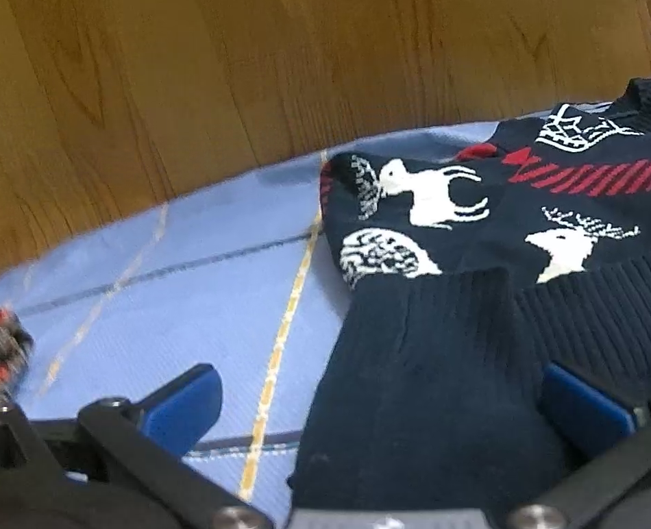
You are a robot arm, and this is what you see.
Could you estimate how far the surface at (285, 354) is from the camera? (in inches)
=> Around 8.6 in.
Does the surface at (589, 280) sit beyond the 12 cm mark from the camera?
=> Yes.
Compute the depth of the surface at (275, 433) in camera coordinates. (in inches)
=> Around 7.1 in.
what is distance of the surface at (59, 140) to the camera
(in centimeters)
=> Around 41.5 cm.
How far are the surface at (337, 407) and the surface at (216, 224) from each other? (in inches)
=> Around 10.3 in.
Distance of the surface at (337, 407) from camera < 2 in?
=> No.
